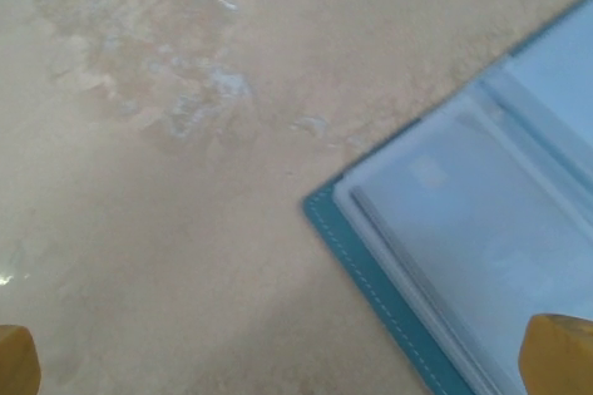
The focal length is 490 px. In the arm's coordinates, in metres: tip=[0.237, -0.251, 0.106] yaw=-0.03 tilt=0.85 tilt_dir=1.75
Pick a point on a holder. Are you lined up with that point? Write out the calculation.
Holder: at (525, 242)
Spot straight below the gripper: (331, 346)
Gap right in the picture ≈ 0.070 m
Gap up in the picture ≈ 0.035 m
Picture right, in the arm's axes = (cos(yaw), sin(yaw)) = (cos(-0.03), sin(-0.03)) = (1.000, -0.030)
Picture up, in the arm's axes = (-sin(yaw), cos(yaw)) = (0.030, 1.000)
Move = gap right * picture right + gap up * picture up = 0.070 * (1.000, -0.030) + 0.035 * (0.030, 1.000) = (0.071, 0.033) m
Target = tip + move = (0.237, -0.251) + (0.071, 0.033) = (0.308, -0.218) m
Length of the move = sqrt(0.071^2 + 0.033^2) = 0.078 m
Lined up (within 0.02 m)? 0.078 >= 0.02, so no
